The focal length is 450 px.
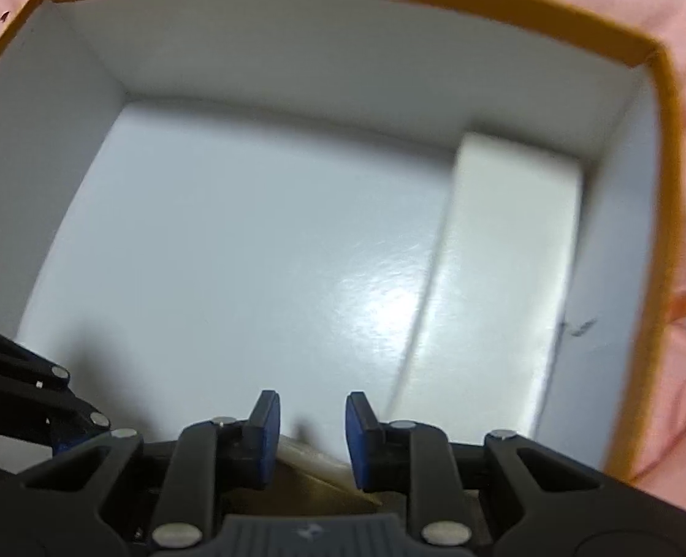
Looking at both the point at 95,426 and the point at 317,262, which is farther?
the point at 317,262

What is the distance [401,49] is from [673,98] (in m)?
0.11

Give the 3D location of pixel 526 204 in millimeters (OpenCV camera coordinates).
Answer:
(82, -33, 190)

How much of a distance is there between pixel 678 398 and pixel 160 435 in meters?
0.25

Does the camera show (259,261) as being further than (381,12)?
Yes

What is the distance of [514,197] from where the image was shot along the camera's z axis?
0.19 meters

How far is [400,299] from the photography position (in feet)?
0.70

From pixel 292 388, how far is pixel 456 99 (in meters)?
0.15

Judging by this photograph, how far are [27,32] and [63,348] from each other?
0.19 meters

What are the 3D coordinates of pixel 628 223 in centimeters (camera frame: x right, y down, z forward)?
(9.6, -1.9, 13.2)

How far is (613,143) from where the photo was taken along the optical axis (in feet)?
0.53

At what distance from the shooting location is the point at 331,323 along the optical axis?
0.22 m

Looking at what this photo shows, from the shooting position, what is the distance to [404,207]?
0.23 m

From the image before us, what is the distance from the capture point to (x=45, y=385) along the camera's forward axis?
13.7 centimetres

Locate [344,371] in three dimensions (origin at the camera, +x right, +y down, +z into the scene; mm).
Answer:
(1, 43, 208)

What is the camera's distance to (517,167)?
0.638ft

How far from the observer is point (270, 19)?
0.18m

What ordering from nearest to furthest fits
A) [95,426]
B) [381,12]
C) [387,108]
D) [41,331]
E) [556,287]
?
[95,426] → [381,12] → [556,287] → [387,108] → [41,331]

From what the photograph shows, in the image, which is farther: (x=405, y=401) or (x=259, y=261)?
(x=259, y=261)

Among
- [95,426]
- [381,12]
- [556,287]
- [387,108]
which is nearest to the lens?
[95,426]

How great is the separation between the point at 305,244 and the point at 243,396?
3.20 inches

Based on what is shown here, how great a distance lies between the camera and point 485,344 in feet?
0.59

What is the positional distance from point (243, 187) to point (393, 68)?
0.347 ft
